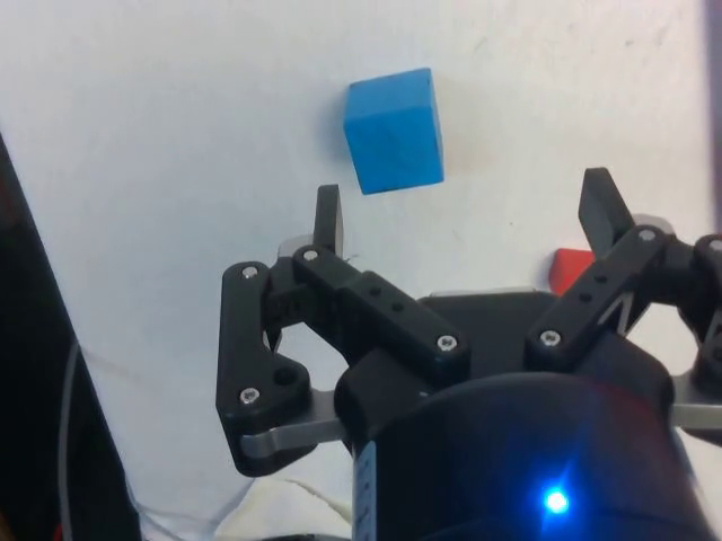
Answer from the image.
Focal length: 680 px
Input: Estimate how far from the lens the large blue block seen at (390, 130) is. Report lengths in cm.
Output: 37.4
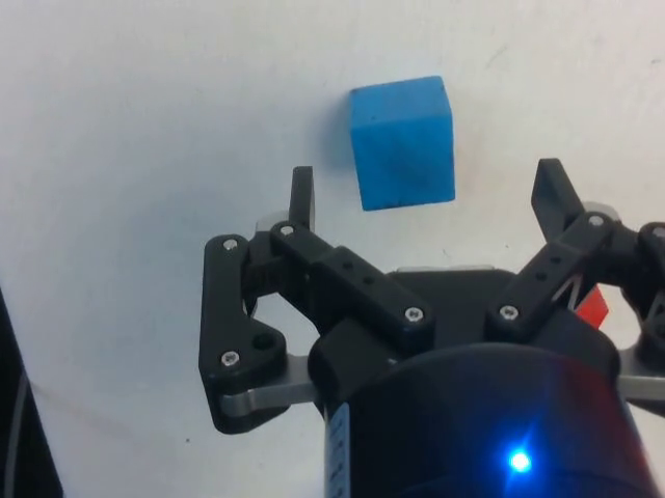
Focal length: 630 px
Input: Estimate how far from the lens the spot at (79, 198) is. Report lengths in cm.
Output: 40.0
